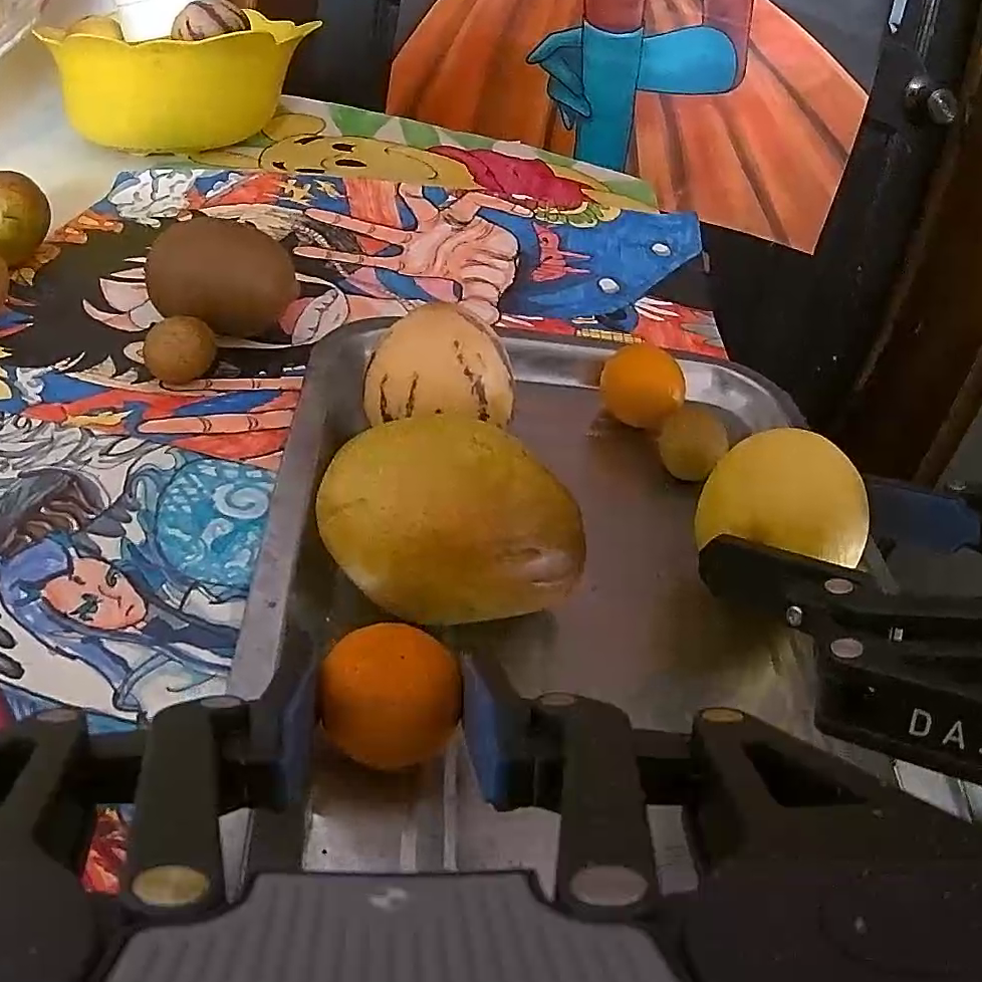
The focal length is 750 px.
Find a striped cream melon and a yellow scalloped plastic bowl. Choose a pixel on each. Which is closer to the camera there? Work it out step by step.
Striped cream melon: pixel (440, 381), depth: about 22.9 cm
Yellow scalloped plastic bowl: pixel (174, 84), depth: about 43.5 cm
Depths: 22.9 < 43.5
Answer: striped cream melon
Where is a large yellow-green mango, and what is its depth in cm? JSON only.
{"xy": [448, 519], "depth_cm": 17.2}
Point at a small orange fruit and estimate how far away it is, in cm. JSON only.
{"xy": [389, 693], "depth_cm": 13.3}
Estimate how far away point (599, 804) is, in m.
0.072
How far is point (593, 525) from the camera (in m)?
0.238
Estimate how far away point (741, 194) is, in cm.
81.4
